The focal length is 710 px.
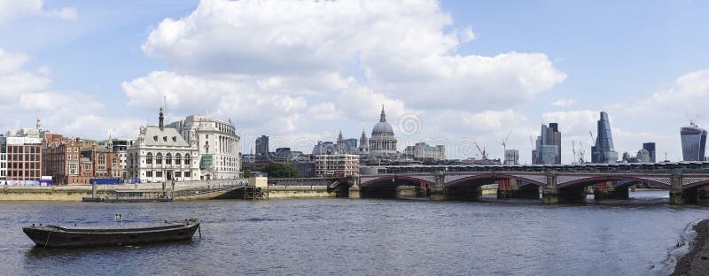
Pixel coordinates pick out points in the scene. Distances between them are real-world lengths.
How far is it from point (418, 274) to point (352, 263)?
7558 mm

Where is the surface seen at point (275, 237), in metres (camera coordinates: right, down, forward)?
(-8.67, 10.89, 77.94)

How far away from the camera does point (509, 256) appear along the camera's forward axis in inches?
2495

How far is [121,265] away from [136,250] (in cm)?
843

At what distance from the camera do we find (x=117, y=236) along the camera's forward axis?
68.5 meters

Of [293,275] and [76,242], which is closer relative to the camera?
[293,275]

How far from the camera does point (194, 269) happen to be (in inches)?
2206

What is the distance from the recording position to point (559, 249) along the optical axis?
67.9 m

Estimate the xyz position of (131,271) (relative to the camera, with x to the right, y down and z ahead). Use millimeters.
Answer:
(-17157, 10267, 54906)

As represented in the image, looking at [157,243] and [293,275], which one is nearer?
[293,275]

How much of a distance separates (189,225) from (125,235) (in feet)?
24.6

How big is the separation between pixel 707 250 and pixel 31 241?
61196 mm

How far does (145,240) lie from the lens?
7038 centimetres

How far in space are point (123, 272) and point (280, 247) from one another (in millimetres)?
18543

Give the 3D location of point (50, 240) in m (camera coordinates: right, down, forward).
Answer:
(-28.09, 9.47, 66.00)

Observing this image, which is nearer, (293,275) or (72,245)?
(293,275)

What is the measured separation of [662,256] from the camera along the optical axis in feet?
202

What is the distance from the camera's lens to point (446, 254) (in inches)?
2547

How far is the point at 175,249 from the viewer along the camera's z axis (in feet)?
219

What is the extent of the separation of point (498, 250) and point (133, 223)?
128 feet

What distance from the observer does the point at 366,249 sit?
6856cm
